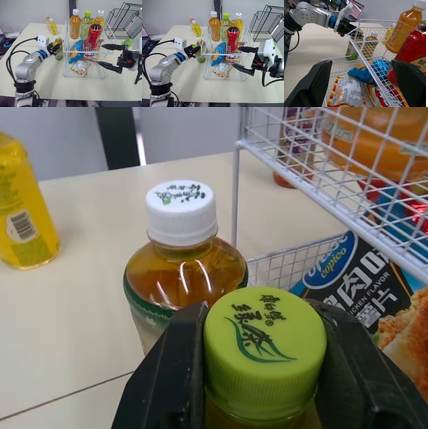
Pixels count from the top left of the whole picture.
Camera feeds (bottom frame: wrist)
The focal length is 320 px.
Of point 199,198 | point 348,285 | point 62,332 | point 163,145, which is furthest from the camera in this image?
point 163,145

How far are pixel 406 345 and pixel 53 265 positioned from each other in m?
0.338

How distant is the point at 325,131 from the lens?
6.61 inches

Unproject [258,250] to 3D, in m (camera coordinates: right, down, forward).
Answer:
(0.050, -0.020, 0.360)

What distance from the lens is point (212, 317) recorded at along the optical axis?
82mm

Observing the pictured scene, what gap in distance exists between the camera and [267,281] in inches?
11.83

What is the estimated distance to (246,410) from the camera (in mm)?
73

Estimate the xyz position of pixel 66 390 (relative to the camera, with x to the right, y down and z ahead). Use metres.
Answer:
(-0.110, 0.091, 0.239)

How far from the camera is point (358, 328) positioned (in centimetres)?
7.5

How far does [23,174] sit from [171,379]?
0.312 meters

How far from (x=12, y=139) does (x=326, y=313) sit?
324mm

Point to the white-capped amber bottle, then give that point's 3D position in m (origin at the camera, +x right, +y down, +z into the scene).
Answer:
(181, 266), at (-0.014, -0.001, 0.142)

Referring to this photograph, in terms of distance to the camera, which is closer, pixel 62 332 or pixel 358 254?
pixel 358 254

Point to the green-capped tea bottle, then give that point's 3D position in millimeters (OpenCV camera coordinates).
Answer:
(264, 345), at (12, 18, 74)

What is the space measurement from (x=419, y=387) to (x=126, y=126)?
0.679 metres

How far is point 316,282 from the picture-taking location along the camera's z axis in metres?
0.232

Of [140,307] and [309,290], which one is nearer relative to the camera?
[140,307]

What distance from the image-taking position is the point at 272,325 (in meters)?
0.080

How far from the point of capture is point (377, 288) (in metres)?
0.186
